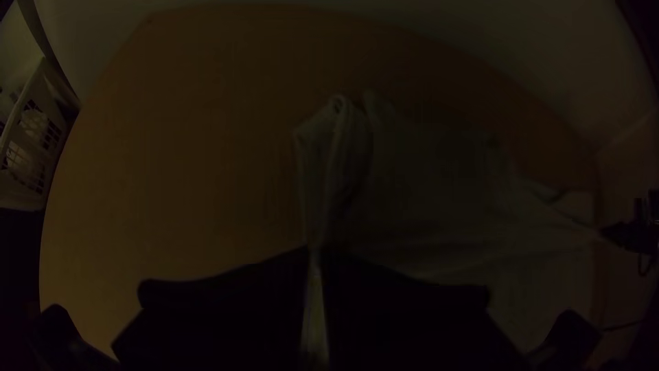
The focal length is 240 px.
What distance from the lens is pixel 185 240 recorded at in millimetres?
148

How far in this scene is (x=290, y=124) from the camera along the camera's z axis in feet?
0.641

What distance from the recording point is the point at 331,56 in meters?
0.234

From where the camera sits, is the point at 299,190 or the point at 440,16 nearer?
the point at 299,190

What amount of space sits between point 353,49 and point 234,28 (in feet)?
0.500

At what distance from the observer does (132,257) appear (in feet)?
0.444

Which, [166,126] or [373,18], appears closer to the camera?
[166,126]

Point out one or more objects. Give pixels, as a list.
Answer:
- t-shirt (425, 192)

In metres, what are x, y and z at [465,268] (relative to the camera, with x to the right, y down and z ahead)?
(0.112, 0.060, 0.143)

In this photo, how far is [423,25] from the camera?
0.278m

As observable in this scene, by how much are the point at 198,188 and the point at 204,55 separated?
16.3 centimetres

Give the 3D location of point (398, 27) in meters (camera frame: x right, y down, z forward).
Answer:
(0.129, -0.248, 0.287)

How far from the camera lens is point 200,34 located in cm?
22.9

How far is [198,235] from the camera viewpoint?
0.152 meters

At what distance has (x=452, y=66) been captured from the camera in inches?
10.39

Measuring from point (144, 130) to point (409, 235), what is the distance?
236mm

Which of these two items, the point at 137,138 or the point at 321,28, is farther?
the point at 321,28

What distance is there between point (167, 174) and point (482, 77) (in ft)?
1.408
